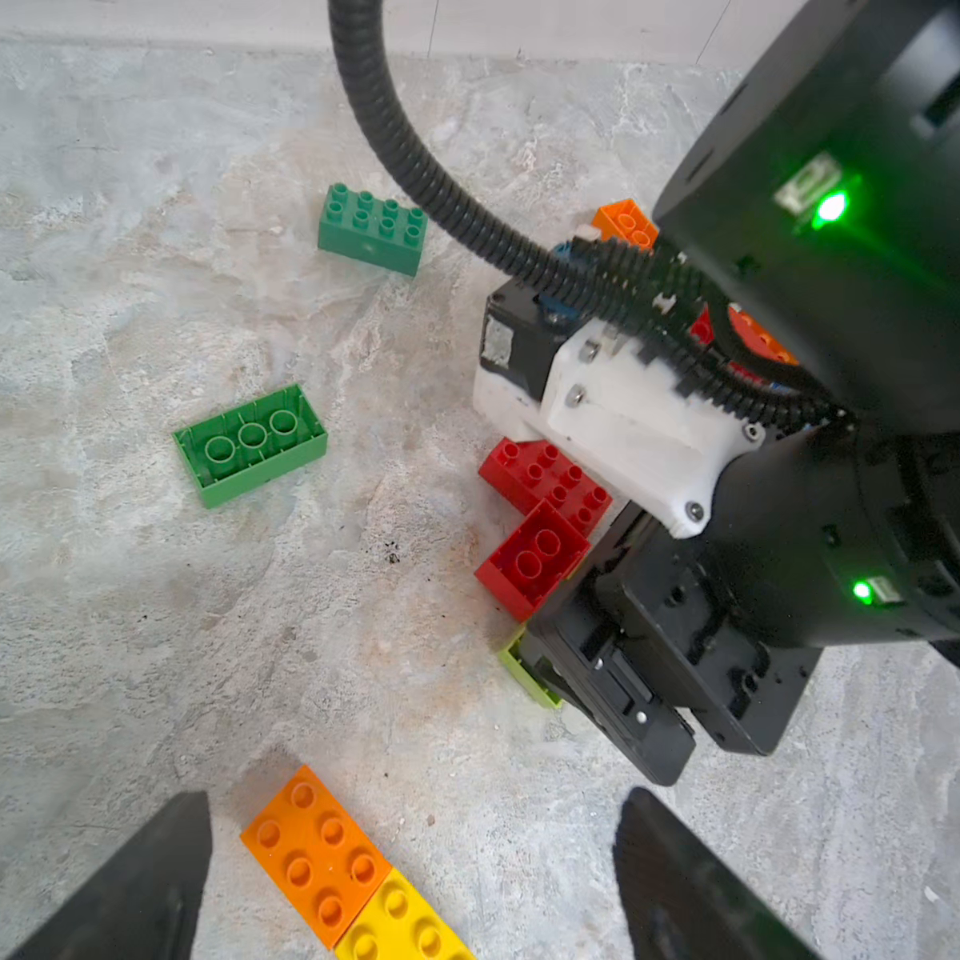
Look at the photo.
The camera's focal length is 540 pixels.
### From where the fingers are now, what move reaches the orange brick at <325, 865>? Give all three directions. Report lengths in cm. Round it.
Left: 3 cm, down: 11 cm, forward: 5 cm.

